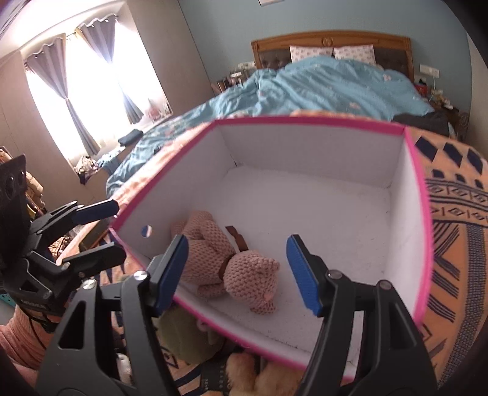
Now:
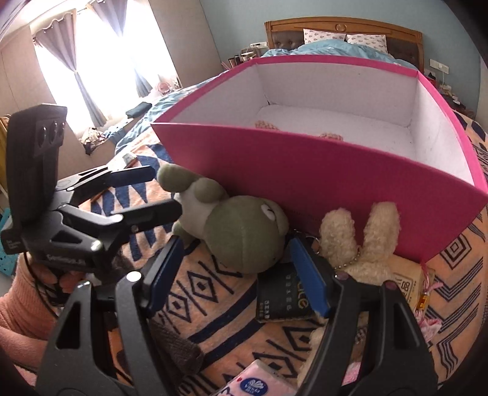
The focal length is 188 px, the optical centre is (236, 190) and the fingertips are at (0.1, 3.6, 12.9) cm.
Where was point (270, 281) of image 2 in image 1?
[210, 366]
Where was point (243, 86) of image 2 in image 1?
[207, 152]
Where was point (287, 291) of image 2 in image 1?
[220, 376]
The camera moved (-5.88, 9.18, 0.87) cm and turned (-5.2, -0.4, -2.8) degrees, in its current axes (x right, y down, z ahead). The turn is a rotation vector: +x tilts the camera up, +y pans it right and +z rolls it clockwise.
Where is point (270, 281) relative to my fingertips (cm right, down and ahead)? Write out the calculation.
Same point in image 1: (210, 366)
Lens distortion: too large to triangulate
Depth by eye ≈ 12.8 cm
Right of the camera ≈ 2.5 cm
Down from the camera ≈ 6.8 cm
Offset = (right, down, depth) - fingertips = (2.5, 6.8, 12.8) - (0.1, 3.6, 12.9) = (2.4, 3.2, -0.1) cm
Is that point where the fingertips would close? no
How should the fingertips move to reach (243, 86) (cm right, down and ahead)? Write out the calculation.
Same point in image 1: (207, 152)
Lens distortion: too large to triangulate
Depth by eye ≈ 28.6 cm
Right of the camera ≈ 1.1 cm
Down from the camera ≈ -17.9 cm
Offset = (right, down, depth) - fingertips = (1.1, -17.9, 28.6) - (0.1, 3.6, 12.9) = (1.0, -21.5, 15.7) cm
Is that point where the fingertips would close? no
